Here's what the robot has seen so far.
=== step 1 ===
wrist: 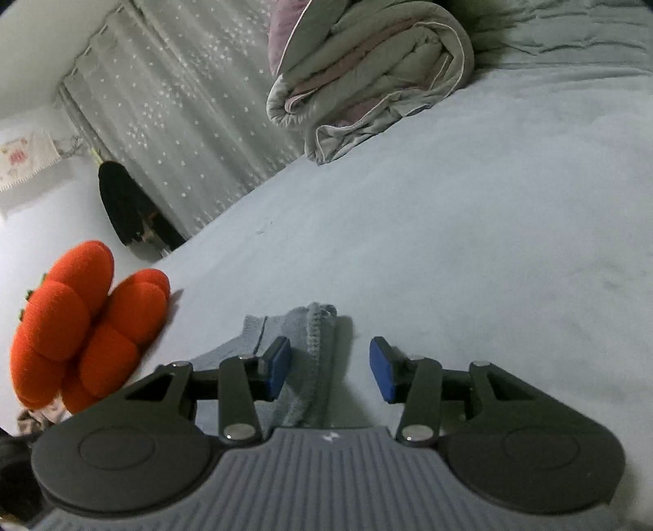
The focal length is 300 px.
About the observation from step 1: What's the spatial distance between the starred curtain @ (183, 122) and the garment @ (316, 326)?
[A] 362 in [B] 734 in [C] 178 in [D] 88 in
[D]
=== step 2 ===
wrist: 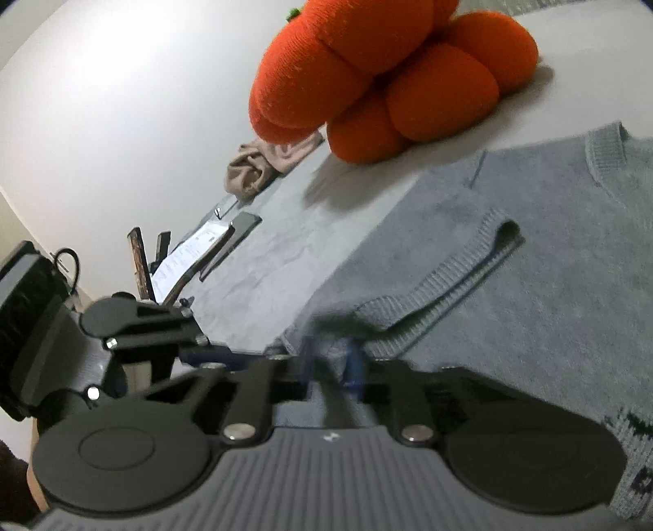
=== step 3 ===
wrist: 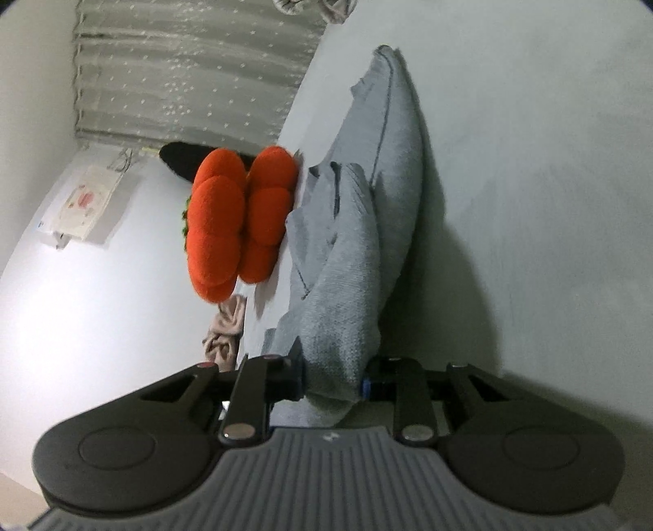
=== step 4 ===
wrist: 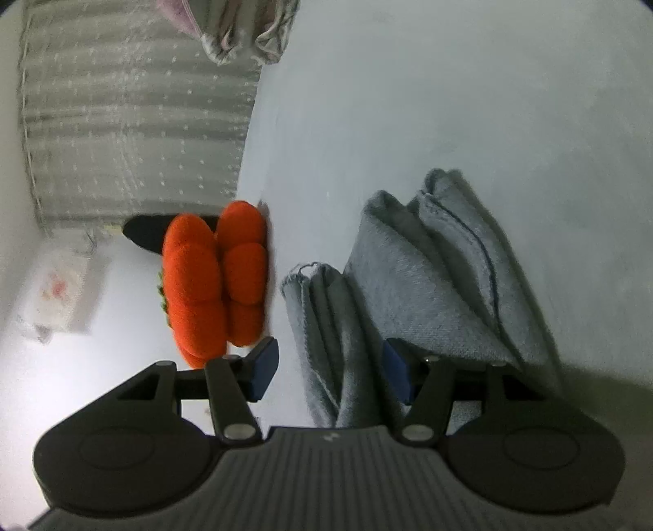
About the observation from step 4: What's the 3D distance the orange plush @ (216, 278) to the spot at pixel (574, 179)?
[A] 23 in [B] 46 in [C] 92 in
[A]
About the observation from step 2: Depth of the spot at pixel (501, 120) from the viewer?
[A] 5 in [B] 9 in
[B]
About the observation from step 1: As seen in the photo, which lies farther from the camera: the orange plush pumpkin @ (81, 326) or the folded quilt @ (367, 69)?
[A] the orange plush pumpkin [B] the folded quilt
[B]
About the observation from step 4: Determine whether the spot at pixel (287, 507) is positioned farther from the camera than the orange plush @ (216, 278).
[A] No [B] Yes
[A]
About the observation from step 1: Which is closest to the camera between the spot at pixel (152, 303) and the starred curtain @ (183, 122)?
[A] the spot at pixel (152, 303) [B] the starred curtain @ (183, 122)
[A]
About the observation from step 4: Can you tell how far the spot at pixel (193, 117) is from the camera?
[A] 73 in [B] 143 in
[A]
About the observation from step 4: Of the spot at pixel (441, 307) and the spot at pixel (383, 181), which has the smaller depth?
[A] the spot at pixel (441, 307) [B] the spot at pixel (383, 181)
[A]
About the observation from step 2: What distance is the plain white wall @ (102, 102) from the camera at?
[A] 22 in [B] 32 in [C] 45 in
[C]
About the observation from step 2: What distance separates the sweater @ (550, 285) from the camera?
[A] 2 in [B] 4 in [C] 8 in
[B]
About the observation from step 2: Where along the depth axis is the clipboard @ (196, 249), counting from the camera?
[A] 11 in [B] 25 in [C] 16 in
[B]
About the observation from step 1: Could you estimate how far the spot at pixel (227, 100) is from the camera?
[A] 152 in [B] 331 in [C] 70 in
[C]
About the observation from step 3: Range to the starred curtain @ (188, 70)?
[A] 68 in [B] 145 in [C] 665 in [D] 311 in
[A]
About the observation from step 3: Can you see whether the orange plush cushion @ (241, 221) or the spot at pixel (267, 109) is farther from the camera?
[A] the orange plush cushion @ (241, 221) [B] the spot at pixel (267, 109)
[B]
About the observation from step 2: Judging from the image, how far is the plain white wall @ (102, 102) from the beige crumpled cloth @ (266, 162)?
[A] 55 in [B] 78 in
[A]
